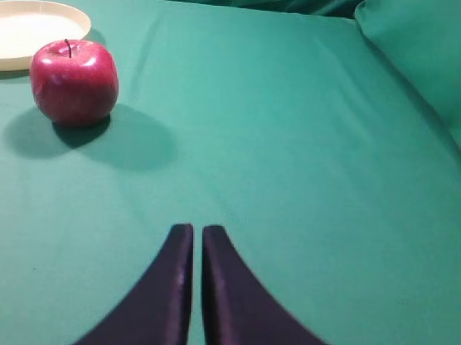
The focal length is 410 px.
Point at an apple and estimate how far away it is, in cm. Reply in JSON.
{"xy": [73, 83], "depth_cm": 34.0}
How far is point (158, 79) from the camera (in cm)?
46.6
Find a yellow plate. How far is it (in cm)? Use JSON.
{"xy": [10, 33], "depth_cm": 53.1}
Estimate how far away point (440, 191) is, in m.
0.346
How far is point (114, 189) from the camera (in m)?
0.322
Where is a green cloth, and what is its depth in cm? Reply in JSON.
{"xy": [303, 155], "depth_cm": 37.2}
